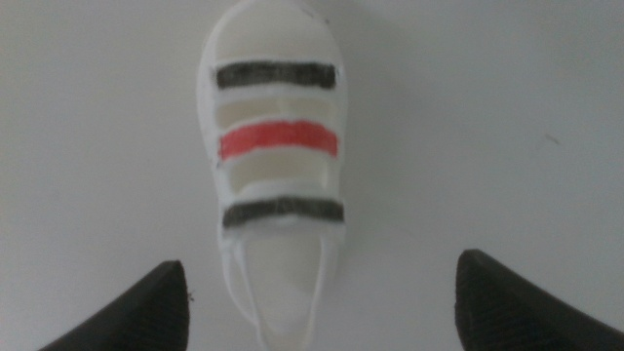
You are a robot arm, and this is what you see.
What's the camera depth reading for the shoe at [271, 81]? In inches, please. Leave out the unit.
6.0
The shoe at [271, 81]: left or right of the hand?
left
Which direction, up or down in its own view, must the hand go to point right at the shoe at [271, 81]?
up
